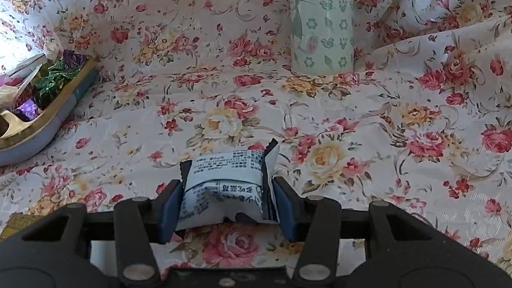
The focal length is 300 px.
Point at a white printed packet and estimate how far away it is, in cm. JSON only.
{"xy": [224, 186], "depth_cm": 12.4}
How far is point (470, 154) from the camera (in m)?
0.143
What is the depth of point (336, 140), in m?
0.186
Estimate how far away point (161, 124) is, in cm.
24.5
